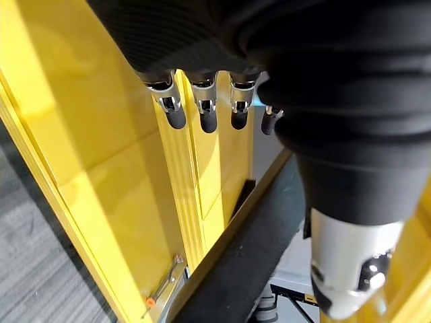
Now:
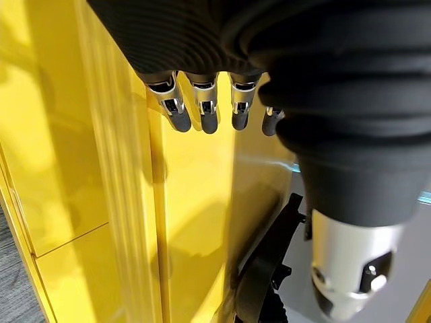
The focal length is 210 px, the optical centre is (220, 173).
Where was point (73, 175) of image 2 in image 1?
[71, 117]
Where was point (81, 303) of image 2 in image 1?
[103, 231]
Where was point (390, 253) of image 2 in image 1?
on the gripper
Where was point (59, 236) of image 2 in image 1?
[73, 172]
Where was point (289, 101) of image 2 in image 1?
on the gripper
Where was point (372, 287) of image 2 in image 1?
on the gripper
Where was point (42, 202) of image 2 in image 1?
[52, 141]
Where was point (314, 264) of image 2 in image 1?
on the gripper
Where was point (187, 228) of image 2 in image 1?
hidden
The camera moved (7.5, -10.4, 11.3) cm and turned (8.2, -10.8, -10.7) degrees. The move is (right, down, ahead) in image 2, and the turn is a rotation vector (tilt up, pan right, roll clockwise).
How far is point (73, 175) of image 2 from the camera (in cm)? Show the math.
Same point in image 1: (71, 117)
Lens distortion: small
Without the rotation = (71, 117) rotated by (-8.2, 10.8, 10.7) degrees = (136, 132)
Shift in x = 136 - 73 = 63 px
Pixels from centre = 136 - 220 = -84 px
Depth = (focal length * move right - pixels from centre * move ahead) / shift = (210 * 7.5 - (-84) * 11.3) / 63 = (1575 - (-949.2)) / 63 = 2524.2 / 63 = 40.1 cm
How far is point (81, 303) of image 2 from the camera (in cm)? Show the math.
Same point in image 1: (103, 231)
Lens distortion: small
Without the rotation = (103, 231) rotated by (-8.2, 10.8, 10.7) degrees = (136, 239)
Shift in y = 239 - 303 = -64 px
Pixels from centre = 239 - 173 = 66 px
Depth = (focal length * move down - pixels from centre * move ahead) / shift = (210 * (-10.4) - 66 * 11.3) / (-64) = (-2184 - 745.8) / (-64) = -2929.8 / (-64) = 45.8 cm
